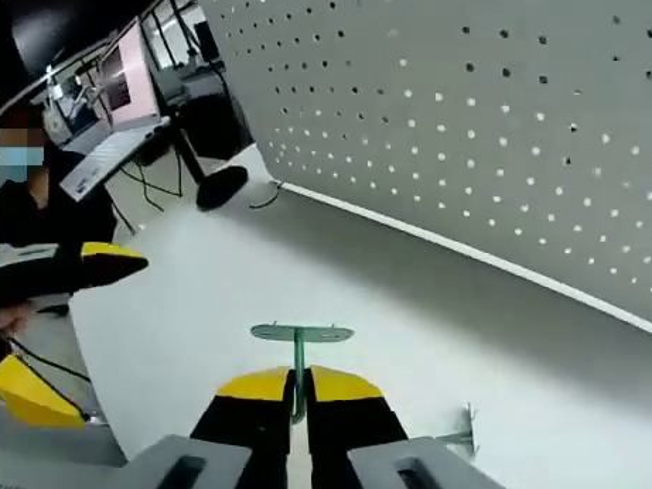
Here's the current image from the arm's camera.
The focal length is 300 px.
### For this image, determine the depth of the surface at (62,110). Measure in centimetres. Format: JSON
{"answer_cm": 300.7}

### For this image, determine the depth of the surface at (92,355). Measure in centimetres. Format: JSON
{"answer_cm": 28.0}

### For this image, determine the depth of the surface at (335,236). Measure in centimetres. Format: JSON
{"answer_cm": 34.1}

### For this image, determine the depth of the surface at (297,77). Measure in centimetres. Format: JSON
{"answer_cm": 26.2}

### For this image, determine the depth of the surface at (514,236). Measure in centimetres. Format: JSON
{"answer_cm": 22.6}

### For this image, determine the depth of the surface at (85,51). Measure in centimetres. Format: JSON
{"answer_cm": 310.3}

